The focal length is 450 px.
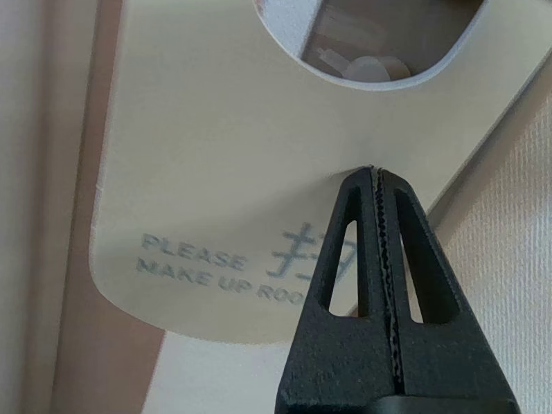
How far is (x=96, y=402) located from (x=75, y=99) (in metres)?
0.48

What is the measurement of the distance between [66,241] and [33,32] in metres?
0.32

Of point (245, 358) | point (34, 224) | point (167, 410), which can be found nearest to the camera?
point (245, 358)

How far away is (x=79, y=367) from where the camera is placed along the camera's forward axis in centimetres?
75.2

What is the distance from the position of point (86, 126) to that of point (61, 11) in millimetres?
144

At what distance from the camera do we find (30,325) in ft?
2.17

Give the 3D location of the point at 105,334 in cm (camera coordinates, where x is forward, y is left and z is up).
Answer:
(65.6, 23.5, -17.9)

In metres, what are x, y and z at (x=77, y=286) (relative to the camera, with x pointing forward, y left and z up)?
(0.684, 0.284, -0.116)

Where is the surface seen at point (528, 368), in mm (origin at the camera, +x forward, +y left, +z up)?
(135, -82, -52)

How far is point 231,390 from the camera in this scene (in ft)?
0.82

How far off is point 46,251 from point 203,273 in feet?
1.80

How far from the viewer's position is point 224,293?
0.15m

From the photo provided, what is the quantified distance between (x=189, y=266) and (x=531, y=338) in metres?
0.11

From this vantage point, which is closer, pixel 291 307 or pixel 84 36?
pixel 291 307

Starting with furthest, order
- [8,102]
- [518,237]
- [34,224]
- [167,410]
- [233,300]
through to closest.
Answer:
1. [34,224]
2. [8,102]
3. [167,410]
4. [233,300]
5. [518,237]

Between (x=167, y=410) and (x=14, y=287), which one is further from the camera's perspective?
(x=14, y=287)

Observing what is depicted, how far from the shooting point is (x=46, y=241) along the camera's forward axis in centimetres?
60.5

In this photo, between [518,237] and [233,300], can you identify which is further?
[233,300]

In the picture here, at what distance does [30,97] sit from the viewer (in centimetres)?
45.9

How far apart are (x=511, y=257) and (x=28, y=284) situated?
618 mm

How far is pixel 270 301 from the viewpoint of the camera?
14.6cm

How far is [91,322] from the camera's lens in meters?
0.68

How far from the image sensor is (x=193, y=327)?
155 millimetres
